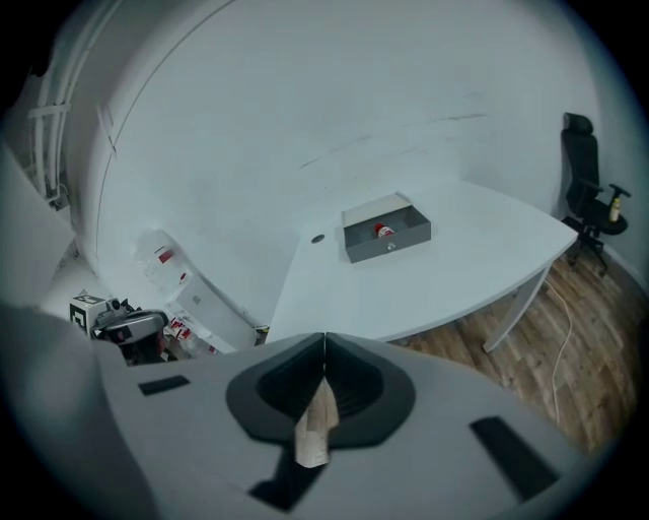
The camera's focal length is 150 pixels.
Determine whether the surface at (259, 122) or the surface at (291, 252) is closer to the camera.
The surface at (259, 122).

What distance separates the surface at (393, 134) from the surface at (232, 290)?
Approximately 134.2 centimeters.

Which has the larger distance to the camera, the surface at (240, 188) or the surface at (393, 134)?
The surface at (240, 188).

